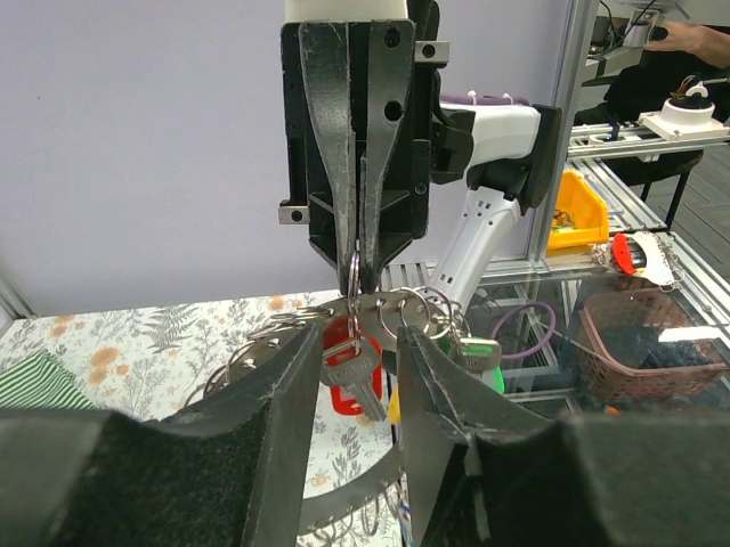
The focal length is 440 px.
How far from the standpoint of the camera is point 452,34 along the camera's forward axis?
61.1 cm

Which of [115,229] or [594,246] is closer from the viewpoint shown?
[115,229]

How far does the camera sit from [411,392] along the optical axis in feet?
0.37

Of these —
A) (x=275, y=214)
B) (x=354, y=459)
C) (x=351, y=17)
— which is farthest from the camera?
(x=275, y=214)

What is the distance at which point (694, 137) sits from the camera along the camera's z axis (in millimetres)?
1124

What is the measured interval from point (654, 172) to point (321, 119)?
1.38 meters

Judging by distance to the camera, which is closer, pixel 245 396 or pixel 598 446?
pixel 598 446

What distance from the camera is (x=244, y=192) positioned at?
75.5cm

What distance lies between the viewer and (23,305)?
871 mm

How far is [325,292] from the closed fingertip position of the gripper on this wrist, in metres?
0.69

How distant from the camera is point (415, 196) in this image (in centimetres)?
22.0

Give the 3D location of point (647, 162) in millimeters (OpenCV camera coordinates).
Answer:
(783, -329, 1229)

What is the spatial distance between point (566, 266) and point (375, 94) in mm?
746

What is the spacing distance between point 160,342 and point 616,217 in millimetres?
932

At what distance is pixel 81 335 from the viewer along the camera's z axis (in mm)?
792

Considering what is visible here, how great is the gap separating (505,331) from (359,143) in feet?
1.98

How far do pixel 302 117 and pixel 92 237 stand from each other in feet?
2.47

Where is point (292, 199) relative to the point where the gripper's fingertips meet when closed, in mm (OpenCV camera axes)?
(-36, -61, 86)

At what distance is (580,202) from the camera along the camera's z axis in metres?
0.90

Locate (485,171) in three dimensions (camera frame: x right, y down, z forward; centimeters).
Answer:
(14.4, -13.3, 54.4)

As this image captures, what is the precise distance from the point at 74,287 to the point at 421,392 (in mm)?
971

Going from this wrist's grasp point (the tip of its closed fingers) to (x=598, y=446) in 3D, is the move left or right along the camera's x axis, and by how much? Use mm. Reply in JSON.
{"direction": "right", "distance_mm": 21}

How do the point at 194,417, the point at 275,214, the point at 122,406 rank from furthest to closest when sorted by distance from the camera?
the point at 275,214 → the point at 122,406 → the point at 194,417

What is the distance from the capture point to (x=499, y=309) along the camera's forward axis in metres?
0.76

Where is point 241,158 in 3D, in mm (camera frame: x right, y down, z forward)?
(-205, -196, 717)

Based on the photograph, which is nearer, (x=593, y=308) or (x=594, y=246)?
(x=593, y=308)

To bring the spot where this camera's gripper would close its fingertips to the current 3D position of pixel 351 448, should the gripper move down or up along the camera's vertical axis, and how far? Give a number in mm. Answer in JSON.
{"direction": "down", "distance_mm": 204}
